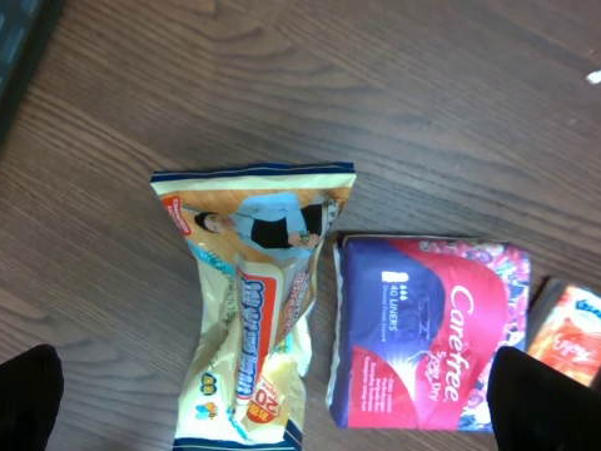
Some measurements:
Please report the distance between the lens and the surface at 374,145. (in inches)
Somewhere near 12.5 inches.

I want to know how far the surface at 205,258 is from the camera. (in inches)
Roughly 10.8 inches.

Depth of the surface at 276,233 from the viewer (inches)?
That's 9.9 inches.

